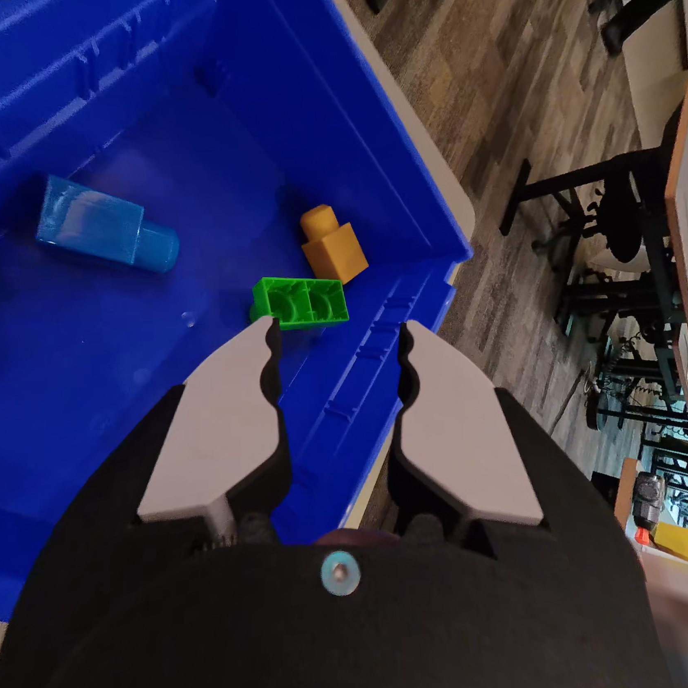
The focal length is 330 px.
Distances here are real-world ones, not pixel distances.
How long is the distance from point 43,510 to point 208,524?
0.18 metres

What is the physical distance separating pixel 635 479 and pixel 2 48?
141.6 centimetres

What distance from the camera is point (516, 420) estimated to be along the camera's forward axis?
0.08 metres

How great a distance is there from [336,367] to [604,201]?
8.552 ft

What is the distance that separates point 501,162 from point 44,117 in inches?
91.02

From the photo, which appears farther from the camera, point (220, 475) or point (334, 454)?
point (334, 454)

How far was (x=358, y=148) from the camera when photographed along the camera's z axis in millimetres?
206

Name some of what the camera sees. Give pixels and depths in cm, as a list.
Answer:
- wood-patterned floor (500,96): 190.4 cm
- translucent light-blue single-stud block (95,224): 15.7 cm
- deep blue plastic bin (116,75): 14.5 cm
- orange single-stud plastic block (334,247): 24.6 cm

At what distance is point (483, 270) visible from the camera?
6.175ft

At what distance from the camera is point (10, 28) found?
91mm

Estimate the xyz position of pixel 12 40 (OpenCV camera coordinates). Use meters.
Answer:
(-0.096, -0.088, 0.094)

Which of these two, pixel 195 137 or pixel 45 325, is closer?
pixel 45 325

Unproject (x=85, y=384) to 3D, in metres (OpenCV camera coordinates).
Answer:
(-0.145, 0.023, 0.184)

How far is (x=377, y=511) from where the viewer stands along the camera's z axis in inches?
55.95

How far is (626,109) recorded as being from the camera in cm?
344.6

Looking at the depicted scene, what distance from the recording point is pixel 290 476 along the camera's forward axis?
77mm

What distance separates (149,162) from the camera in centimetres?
19.7

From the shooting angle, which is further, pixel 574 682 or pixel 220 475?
pixel 220 475
